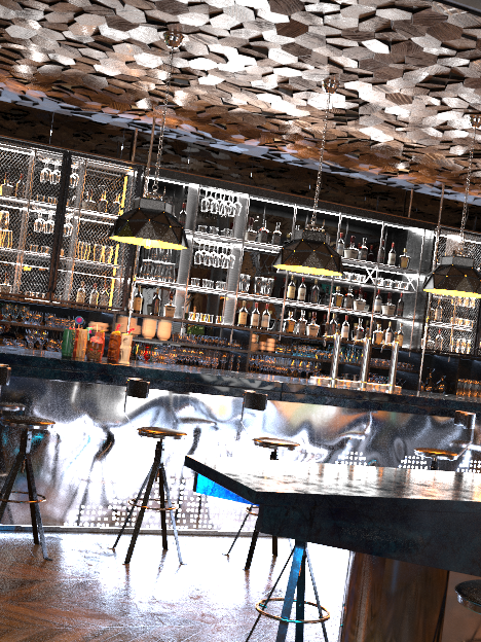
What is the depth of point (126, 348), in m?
6.428
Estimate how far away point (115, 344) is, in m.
6.520
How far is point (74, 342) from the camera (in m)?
6.397
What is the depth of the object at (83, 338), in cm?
654.7
